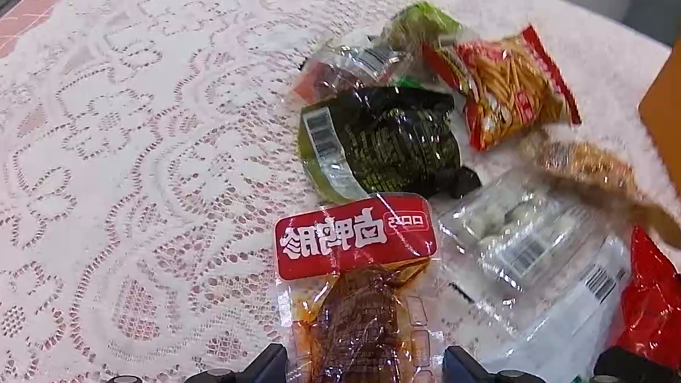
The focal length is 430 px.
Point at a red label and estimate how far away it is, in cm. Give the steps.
Location: (388, 228)
Opposite edges: (275, 248), (430, 221)
Apparent size = √((430 - 275)² + (248 - 221)²) = 157 px
Physical size ≈ 6.5 cm
Depth = focal length · physical size / apparent size = 430 · 6.5 / 157 = 17.8 cm
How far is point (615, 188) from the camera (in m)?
0.208
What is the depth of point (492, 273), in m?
0.191
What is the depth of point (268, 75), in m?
0.269
